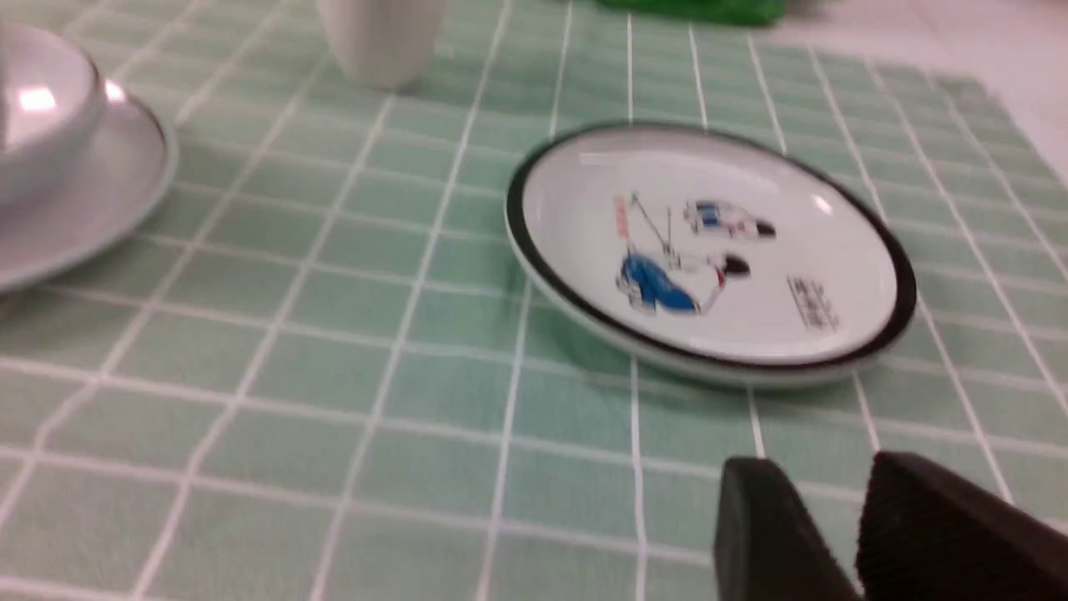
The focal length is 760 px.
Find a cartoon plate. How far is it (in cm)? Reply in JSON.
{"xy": [709, 242], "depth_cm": 37.3}
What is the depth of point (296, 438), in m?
0.257
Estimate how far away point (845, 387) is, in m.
0.321
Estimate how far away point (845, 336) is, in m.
0.327
